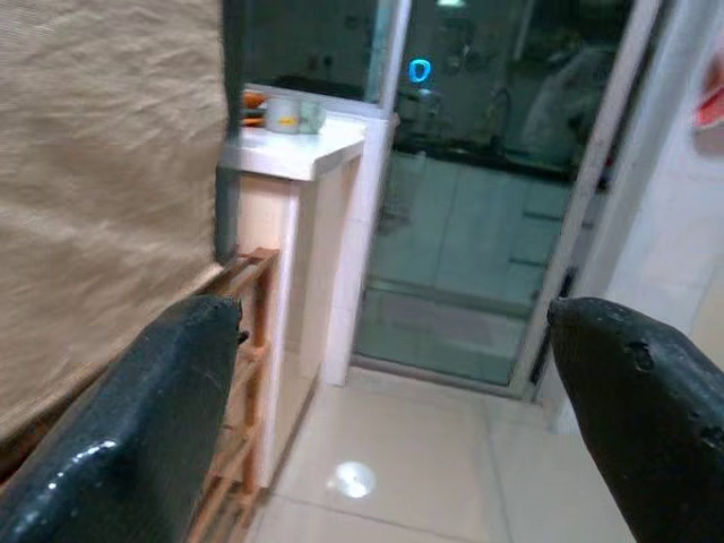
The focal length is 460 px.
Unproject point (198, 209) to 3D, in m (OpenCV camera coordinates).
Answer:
(-0.176, -0.059, 0.487)

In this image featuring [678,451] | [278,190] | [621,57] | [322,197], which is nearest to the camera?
[678,451]

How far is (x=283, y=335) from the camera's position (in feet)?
2.717

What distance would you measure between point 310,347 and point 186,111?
736 mm

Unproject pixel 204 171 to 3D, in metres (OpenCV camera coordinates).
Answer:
(-0.167, -0.099, 0.479)

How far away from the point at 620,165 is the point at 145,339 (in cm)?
128.4

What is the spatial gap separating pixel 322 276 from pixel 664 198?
2.624ft

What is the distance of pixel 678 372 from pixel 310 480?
107.2 centimetres

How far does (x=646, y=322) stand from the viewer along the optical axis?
0.252 feet

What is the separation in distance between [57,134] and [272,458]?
81.2 centimetres

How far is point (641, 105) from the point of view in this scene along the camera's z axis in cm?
107.7

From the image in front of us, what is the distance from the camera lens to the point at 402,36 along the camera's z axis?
1.068 metres

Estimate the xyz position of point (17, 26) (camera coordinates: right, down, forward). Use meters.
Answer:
(-0.190, -0.131, 0.250)

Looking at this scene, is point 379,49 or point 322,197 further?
point 379,49

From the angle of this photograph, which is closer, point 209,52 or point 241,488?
point 209,52

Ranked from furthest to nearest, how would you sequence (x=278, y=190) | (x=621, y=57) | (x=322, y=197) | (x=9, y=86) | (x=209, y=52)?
(x=621, y=57), (x=322, y=197), (x=278, y=190), (x=209, y=52), (x=9, y=86)

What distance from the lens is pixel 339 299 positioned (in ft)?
4.034

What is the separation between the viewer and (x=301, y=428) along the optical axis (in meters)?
1.144

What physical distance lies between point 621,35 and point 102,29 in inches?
46.14

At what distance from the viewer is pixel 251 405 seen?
0.834m

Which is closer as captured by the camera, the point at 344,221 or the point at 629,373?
the point at 629,373

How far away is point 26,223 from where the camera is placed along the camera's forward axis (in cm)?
27.9

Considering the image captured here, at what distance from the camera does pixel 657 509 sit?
6.9 cm
